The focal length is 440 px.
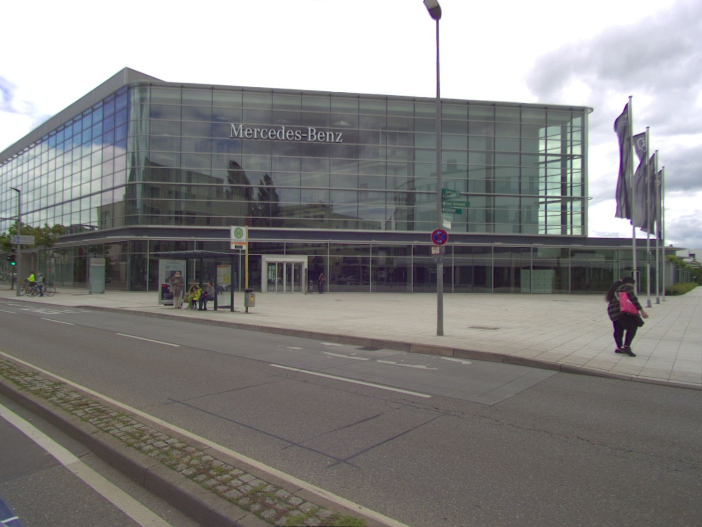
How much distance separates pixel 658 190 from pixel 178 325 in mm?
28772

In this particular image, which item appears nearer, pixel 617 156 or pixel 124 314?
pixel 124 314

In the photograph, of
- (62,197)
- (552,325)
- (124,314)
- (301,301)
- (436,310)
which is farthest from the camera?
(62,197)

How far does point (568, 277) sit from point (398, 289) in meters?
27.0

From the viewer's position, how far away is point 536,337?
9.64 metres

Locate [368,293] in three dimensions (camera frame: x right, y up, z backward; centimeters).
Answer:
(114, -192, -2950)

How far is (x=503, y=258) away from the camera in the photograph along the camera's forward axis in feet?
192

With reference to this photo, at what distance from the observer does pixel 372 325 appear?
37.0ft

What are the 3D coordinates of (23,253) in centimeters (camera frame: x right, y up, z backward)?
(-4115, 126, -5246)

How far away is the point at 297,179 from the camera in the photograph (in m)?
35.4

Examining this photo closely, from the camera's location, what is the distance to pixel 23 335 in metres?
8.98

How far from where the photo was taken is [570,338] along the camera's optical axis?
968 centimetres

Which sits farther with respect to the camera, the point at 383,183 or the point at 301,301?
the point at 383,183

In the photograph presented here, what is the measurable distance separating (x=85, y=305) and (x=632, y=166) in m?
23.9

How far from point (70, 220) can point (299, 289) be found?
26.0m

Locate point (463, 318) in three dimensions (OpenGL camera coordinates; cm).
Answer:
(347, -167, -1390)

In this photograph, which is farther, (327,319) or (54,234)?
(54,234)

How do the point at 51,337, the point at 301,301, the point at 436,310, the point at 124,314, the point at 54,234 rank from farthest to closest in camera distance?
the point at 54,234 → the point at 301,301 → the point at 436,310 → the point at 124,314 → the point at 51,337

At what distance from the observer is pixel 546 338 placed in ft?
31.3

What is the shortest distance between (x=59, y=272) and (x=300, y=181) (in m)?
28.3

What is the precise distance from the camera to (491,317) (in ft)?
46.1

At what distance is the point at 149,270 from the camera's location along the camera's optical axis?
33721mm

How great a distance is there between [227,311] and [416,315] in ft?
20.9
